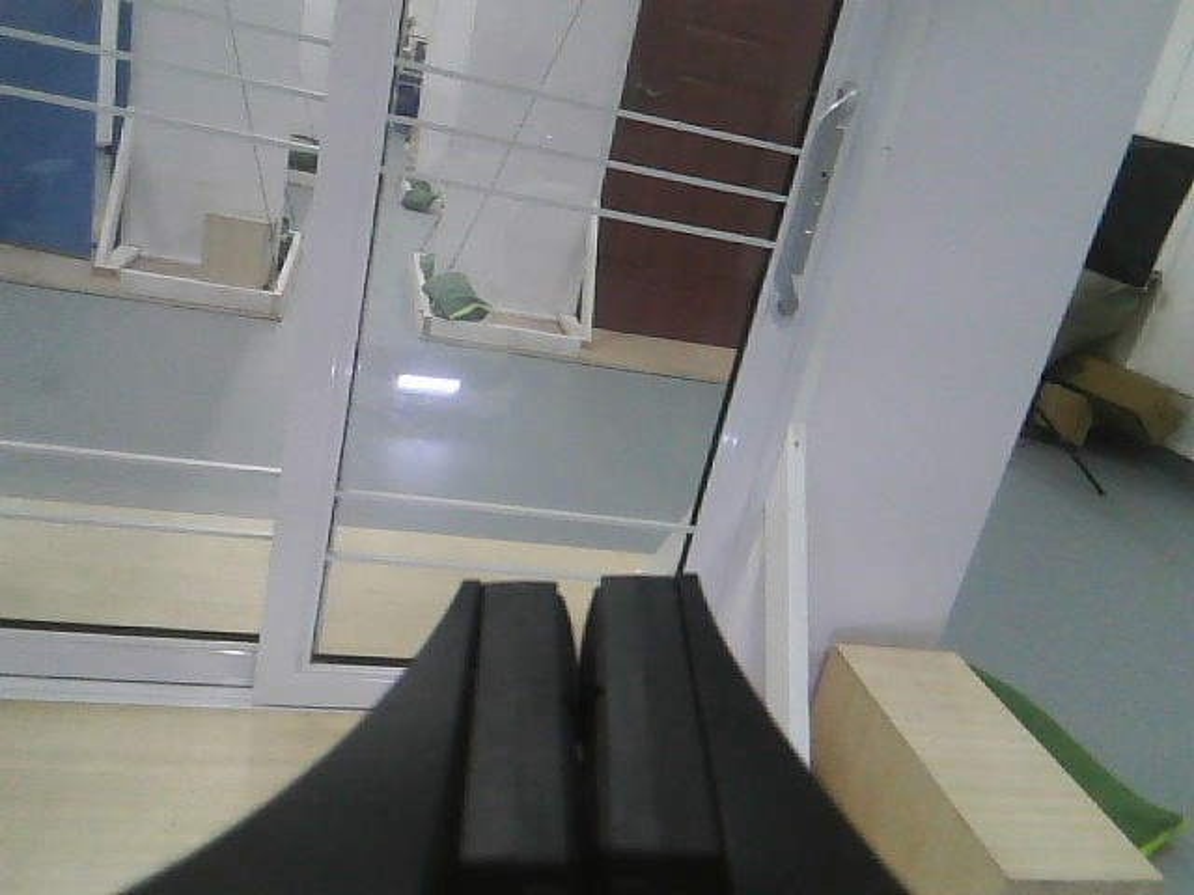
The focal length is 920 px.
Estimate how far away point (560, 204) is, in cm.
126.7
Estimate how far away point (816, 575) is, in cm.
152.5
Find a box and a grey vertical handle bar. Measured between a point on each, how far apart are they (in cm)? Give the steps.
Box: pixel (943, 782), depth ~ 126.0 cm
Grey vertical handle bar: pixel (823, 148), depth ~ 130.5 cm
Gap in the image plane ~ 88.8 cm
Depth gap = 130.5 - 126.0 = 4.5 cm
Total distance = sqrt(gap in the image plane**2 + depth gap**2) = sqrt(88.8**2 + 4.5**2) = 88.9 cm
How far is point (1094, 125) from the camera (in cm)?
136.6
